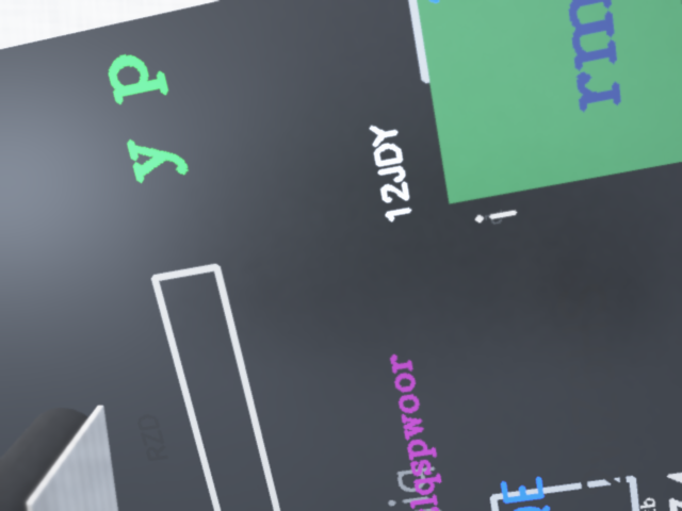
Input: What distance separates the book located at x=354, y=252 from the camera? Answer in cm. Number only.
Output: 13.7
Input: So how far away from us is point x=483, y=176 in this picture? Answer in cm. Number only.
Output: 13.2
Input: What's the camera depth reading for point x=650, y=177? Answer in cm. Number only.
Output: 13.0
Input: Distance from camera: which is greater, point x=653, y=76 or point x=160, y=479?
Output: point x=160, y=479
